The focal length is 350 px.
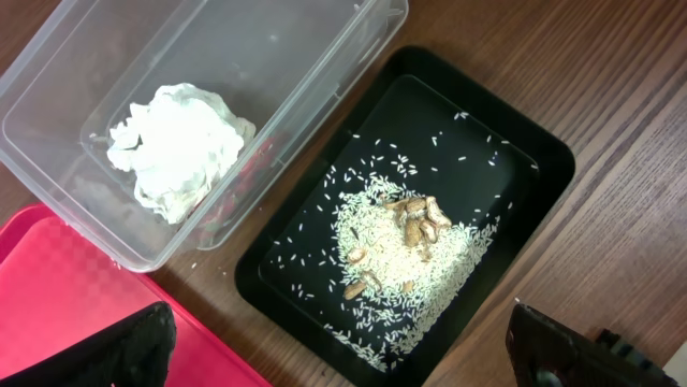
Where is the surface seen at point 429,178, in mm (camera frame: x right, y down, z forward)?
(85, -13, 331)

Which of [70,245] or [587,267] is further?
[70,245]

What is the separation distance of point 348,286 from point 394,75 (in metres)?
0.205

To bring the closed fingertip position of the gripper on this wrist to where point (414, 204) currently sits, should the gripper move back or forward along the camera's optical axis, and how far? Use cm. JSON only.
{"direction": "forward", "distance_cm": 23.1}

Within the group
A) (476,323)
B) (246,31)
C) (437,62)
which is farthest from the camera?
(246,31)

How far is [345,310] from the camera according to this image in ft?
1.082

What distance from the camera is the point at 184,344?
33.7cm

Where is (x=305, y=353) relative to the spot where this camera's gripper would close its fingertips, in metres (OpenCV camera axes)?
(-0.033, 0.119, 0.238)

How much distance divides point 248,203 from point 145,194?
9.6cm

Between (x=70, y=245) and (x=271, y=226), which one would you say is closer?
(x=271, y=226)

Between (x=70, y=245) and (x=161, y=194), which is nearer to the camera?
(x=161, y=194)

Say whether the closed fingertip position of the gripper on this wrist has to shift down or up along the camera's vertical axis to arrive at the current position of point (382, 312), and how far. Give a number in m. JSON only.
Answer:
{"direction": "down", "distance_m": 0.077}

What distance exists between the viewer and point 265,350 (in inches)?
13.18

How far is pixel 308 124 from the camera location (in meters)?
0.336

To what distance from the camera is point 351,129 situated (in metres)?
0.335

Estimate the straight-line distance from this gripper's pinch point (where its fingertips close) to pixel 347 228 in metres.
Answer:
0.238

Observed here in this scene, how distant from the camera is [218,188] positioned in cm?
24.4

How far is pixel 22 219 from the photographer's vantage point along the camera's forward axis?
1.131 ft

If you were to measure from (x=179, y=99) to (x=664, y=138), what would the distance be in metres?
0.450

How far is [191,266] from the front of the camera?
0.344 m

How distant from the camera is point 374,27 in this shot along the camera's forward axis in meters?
0.300

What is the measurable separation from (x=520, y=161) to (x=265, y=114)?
0.249 metres

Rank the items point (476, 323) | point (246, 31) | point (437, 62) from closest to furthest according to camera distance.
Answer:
point (437, 62) → point (476, 323) → point (246, 31)

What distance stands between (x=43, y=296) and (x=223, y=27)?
0.327 m

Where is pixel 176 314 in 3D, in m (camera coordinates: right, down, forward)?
(-0.160, 0.119, 0.338)

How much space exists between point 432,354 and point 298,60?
0.302 m

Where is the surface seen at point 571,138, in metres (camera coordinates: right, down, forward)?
(0.221, -0.052, 0.329)
